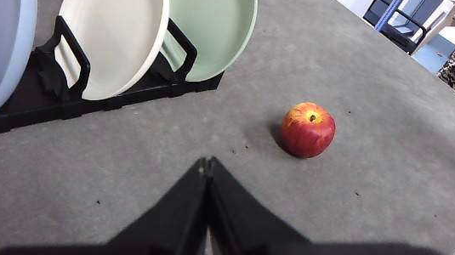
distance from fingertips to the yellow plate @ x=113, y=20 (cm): 42.7
